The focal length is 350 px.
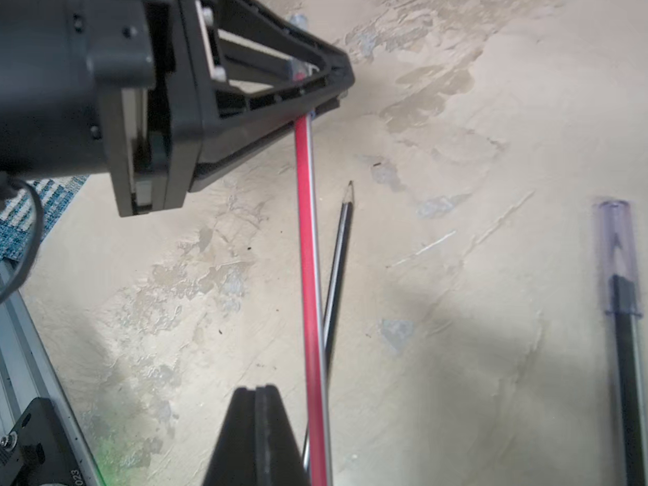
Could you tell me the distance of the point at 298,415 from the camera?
198 millimetres

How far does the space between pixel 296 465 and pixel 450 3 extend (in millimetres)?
304

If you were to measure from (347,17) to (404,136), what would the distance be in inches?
5.57

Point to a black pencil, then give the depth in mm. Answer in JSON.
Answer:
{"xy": [340, 261], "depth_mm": 222}

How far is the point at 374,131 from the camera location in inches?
9.91

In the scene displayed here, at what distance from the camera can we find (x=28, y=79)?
3.27 inches

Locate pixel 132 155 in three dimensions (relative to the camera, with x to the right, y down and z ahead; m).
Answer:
(-0.061, -0.026, 0.101)

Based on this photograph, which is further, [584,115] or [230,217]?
[230,217]

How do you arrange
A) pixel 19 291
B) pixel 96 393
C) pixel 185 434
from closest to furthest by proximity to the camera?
pixel 185 434 → pixel 96 393 → pixel 19 291

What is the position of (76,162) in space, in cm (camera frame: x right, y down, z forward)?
(-8.4, -2.5, 10.4)

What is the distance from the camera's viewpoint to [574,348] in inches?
6.85

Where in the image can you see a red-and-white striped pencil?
(308, 239)

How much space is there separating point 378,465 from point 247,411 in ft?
0.389

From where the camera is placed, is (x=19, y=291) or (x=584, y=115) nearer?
(x=584, y=115)

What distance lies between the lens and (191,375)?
0.746ft

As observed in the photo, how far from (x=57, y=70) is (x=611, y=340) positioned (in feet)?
0.734

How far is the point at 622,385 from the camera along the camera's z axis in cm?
16.3

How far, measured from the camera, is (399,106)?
0.252 m

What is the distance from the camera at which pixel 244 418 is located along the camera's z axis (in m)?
0.082
